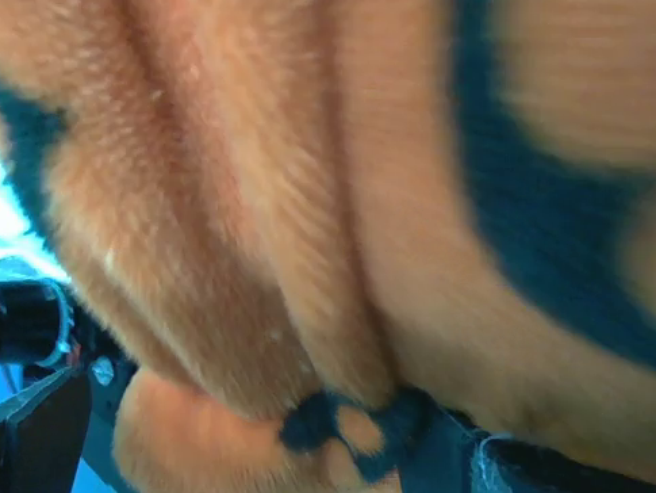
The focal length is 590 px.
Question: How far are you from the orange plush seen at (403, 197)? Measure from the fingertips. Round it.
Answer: It measures 0.08 metres.

